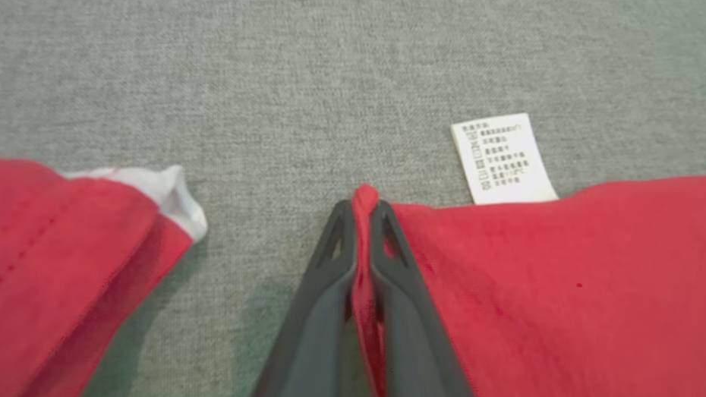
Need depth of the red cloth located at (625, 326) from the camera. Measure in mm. 99
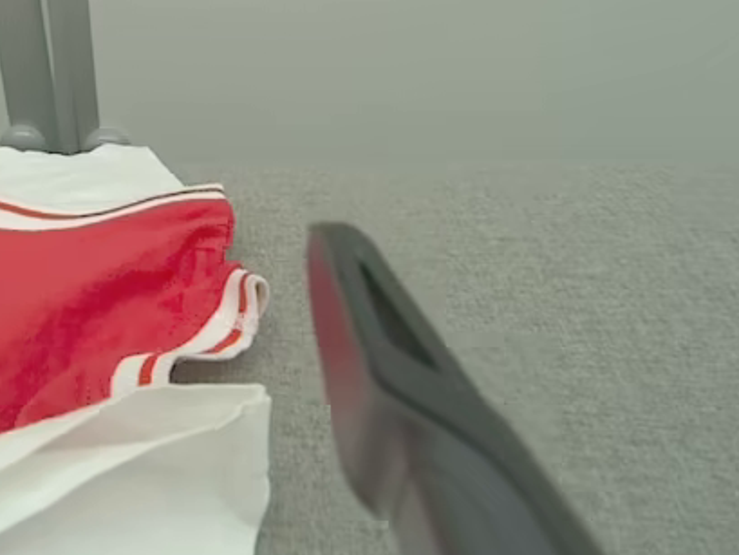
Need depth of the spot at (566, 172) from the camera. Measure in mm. 410
